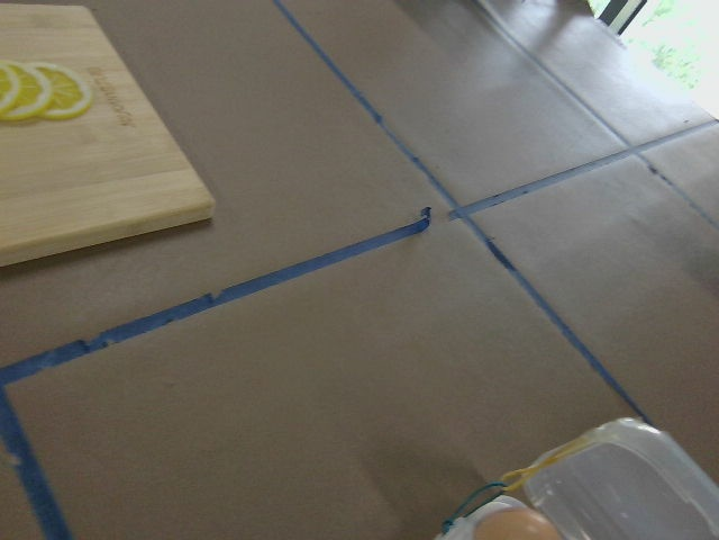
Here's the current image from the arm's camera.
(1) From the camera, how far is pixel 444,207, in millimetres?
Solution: 503 millimetres
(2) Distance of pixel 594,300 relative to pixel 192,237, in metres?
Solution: 0.374 metres
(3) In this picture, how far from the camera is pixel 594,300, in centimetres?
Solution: 50.5 centimetres
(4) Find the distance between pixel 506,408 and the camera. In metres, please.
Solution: 0.386 metres
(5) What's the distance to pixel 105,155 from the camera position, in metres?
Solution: 0.362 metres
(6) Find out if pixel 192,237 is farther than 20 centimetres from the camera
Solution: yes
